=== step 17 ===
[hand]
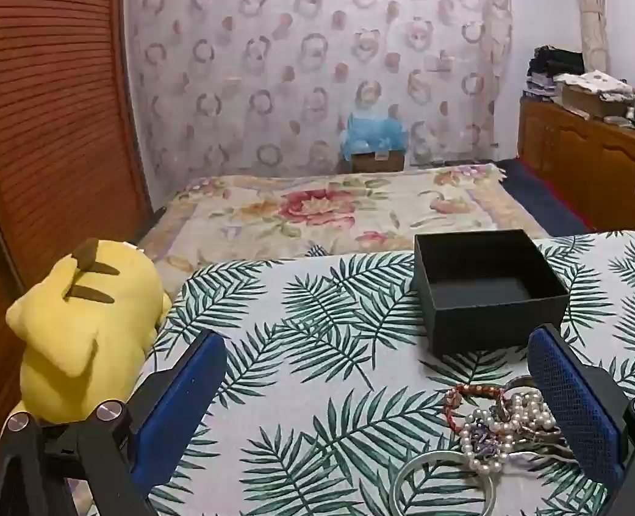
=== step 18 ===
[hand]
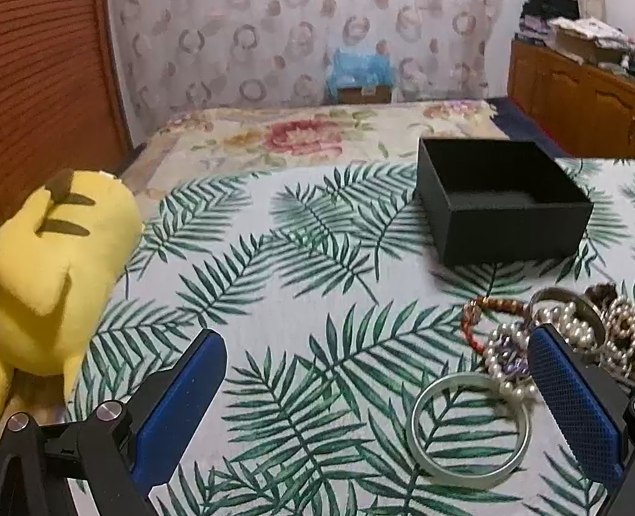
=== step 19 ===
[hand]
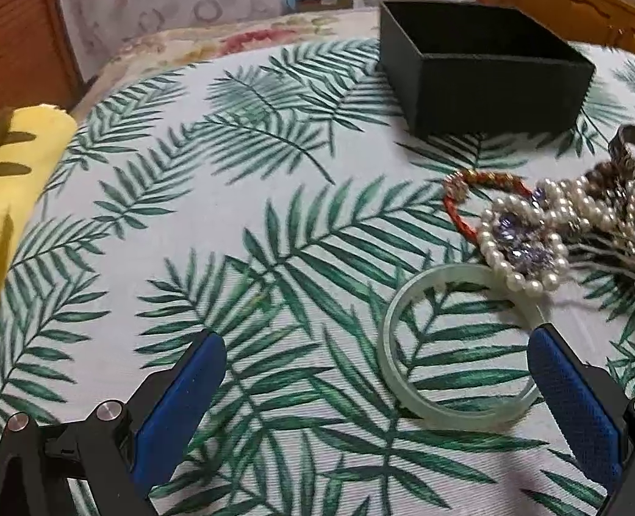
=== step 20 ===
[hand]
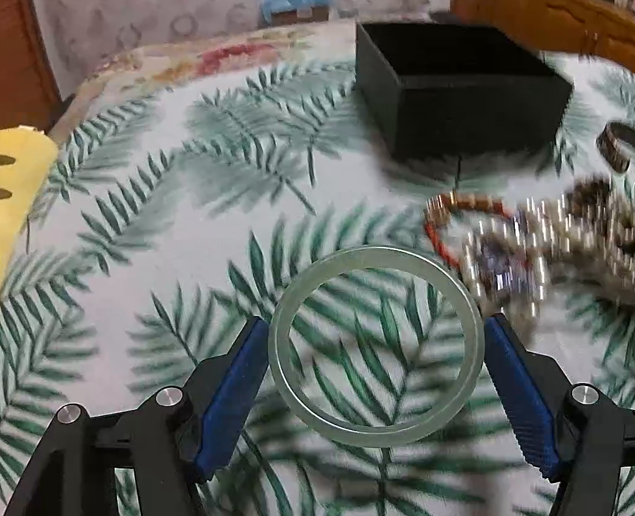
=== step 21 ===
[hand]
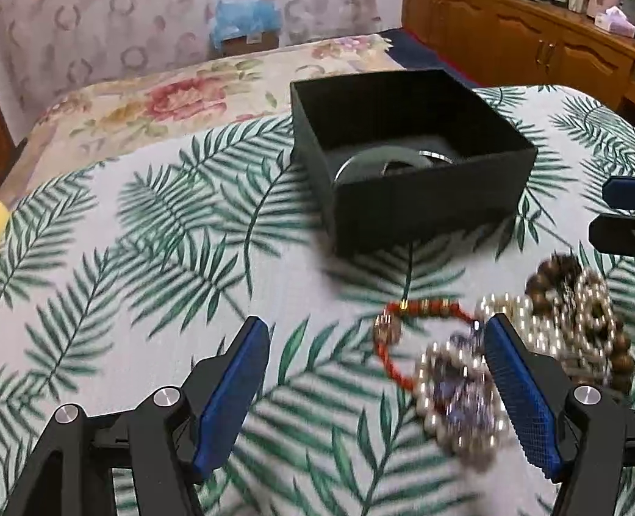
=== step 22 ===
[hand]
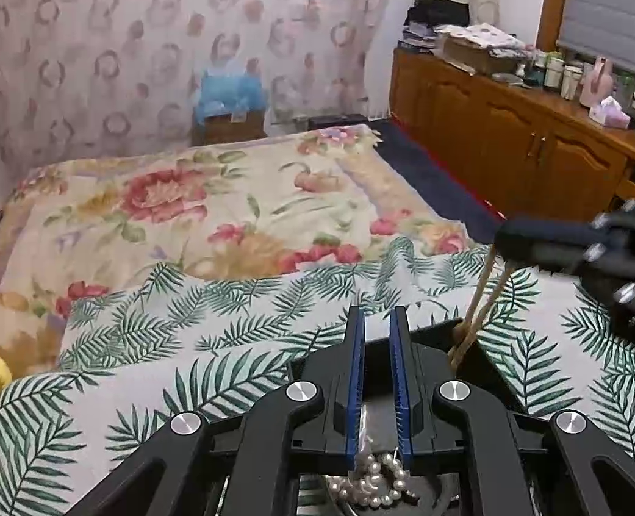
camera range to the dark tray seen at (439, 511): 0.19 m
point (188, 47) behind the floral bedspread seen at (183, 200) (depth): 0.60 m
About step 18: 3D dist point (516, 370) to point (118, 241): 0.62 m
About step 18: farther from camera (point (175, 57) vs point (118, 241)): point (175, 57)
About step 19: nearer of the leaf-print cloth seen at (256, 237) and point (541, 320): point (541, 320)
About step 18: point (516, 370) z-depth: 0.19 m
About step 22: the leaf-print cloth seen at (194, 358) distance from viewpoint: 0.29 m
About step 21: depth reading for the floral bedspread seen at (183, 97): 1.03 m
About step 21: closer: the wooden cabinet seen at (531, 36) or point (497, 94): point (497, 94)
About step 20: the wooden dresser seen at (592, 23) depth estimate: 0.96 m
